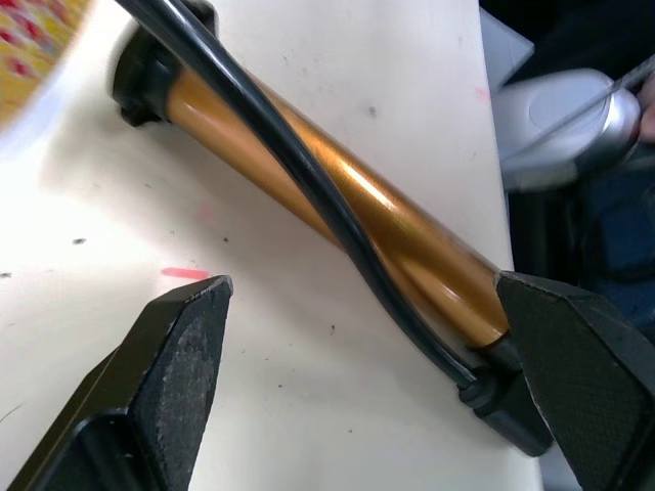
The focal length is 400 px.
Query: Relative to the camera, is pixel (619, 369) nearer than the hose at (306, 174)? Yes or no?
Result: Yes.
